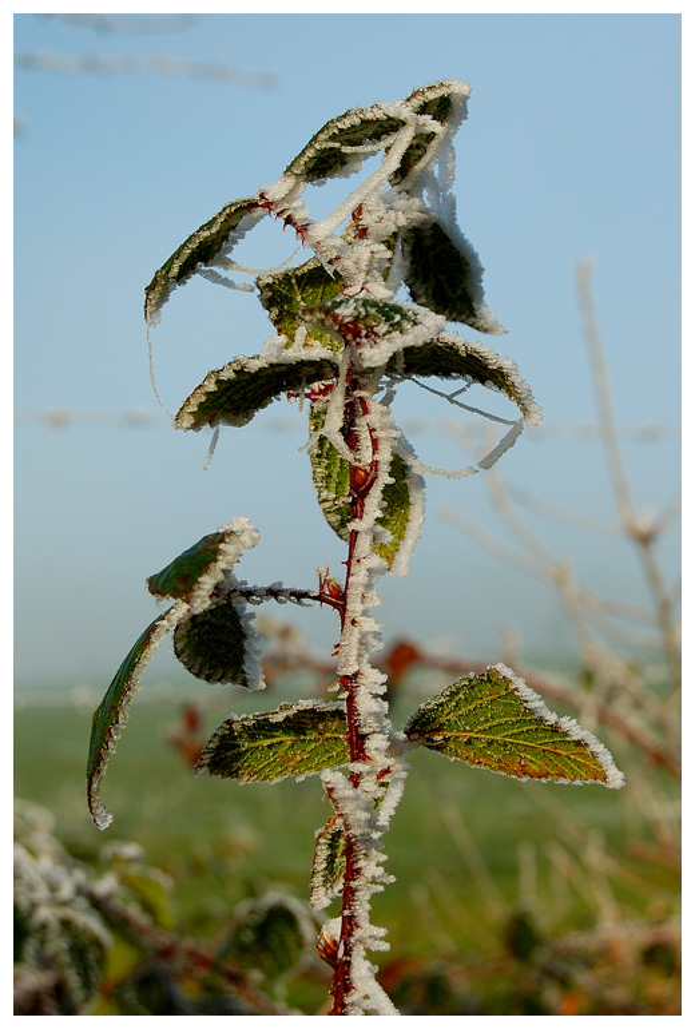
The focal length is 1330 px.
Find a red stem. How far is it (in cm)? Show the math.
Location: (350, 684)
Edges: (345, 1010), (350, 380)
Span in pixels = sqrt((350 - 345)^2 + (1010 - 380)^2) = 630 px
True span ≈ 17.4 cm
Depth = focal length * true span / span in pixels = 1330 * 17.4 / 630 = 36.7 cm
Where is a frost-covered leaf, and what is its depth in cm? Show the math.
Location: (511, 731)
Edges: (423, 704), (623, 777)
Span in pixels = sqrt((623 - 423)^2 + (777 - 704)^2) = 213 px
True span ≈ 6.0 cm
Depth = focal length * true span / span in pixels = 1330 * 6.0 / 213 = 37.5 cm
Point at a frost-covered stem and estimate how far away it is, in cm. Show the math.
Location: (362, 714)
Edges: (357, 382), (357, 1013)
Span in pixels = 1013 - 382 = 631 px
True span ≈ 17.2 cm
Depth = focal length * true span / span in pixels = 1330 * 17.2 / 631 = 36.3 cm
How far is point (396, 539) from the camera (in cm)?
39.3
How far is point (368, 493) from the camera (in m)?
0.367
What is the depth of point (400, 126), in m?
0.388
